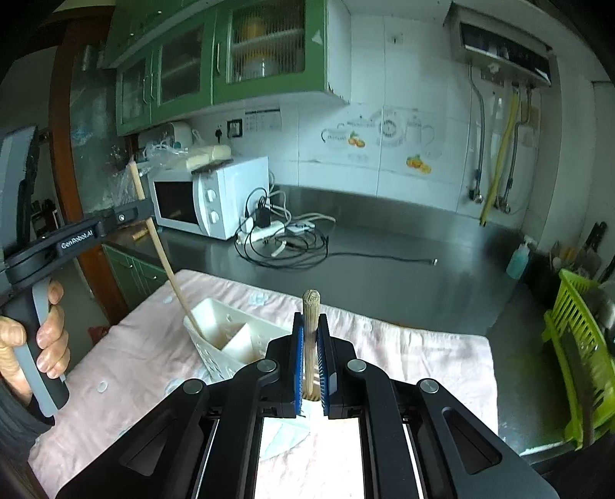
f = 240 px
Please compute the straight-line distance between the point at <259, 190> and the point at <186, 321>. (Unit: inches) 27
How far into the scene is the point at <142, 238>, counting from the camera in inches? 33
What's the additional depth of the point at <259, 190> compared with the point at <186, 321> in inches? 23
Depth to the point at <280, 441>, please. (Unit: inches) 10
Which one is deeper in the image, the point at <277, 166> or the point at <410, 164>? point at <277, 166>
Distance of the point at <311, 132> from the lens in inches? 33
